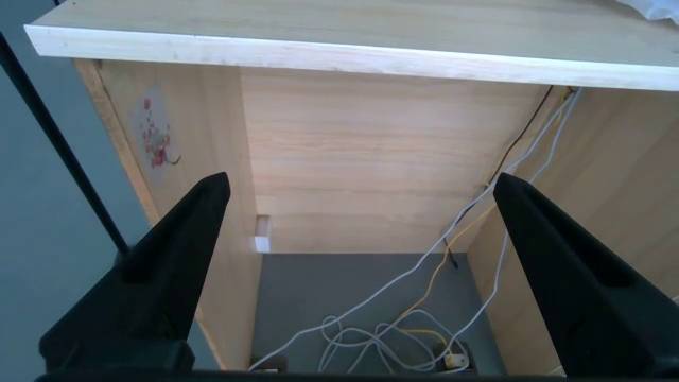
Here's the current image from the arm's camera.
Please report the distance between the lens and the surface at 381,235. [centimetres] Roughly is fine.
Estimated at 121 centimetres.

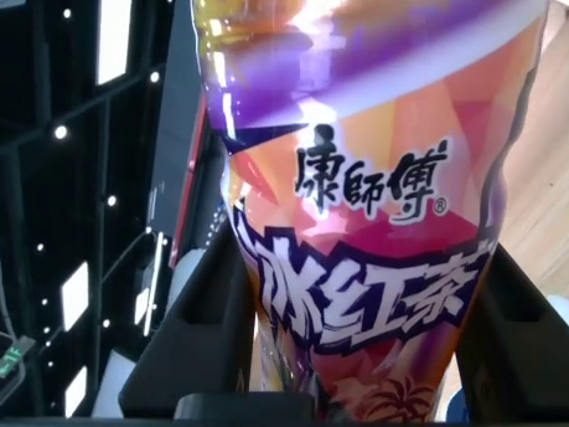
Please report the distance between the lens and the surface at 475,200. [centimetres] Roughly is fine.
Estimated at 7 centimetres.

